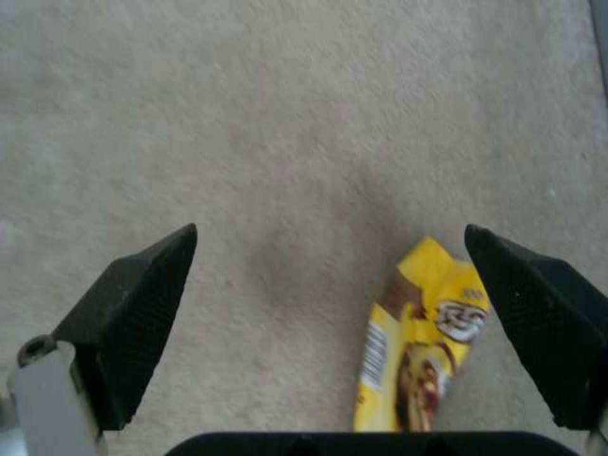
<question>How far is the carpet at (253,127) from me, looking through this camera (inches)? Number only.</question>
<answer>8.6</answer>
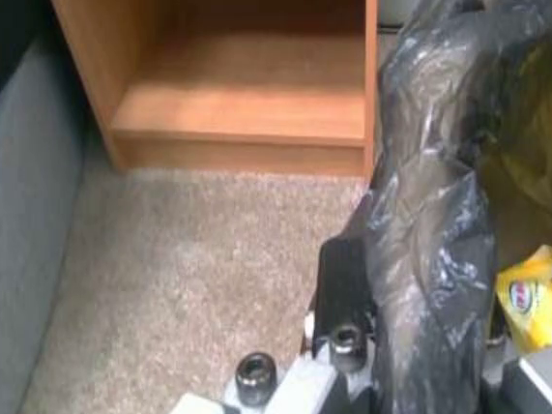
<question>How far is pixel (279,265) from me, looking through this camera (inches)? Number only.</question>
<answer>26.5</answer>
